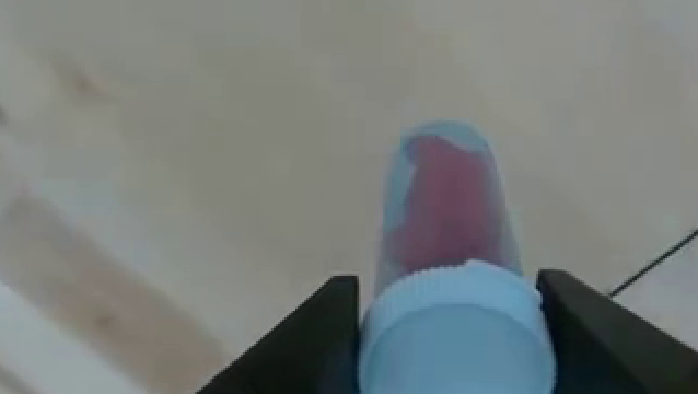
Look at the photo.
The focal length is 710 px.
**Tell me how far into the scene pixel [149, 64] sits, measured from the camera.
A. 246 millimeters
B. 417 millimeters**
A.

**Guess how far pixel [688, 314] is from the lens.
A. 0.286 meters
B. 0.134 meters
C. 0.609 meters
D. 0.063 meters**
A.

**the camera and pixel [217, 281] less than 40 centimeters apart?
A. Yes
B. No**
A.

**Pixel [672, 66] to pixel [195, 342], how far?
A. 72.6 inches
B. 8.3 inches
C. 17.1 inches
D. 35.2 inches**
B.

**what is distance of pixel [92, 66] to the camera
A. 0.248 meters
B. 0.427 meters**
A.

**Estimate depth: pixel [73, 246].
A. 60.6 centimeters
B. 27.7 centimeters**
B.

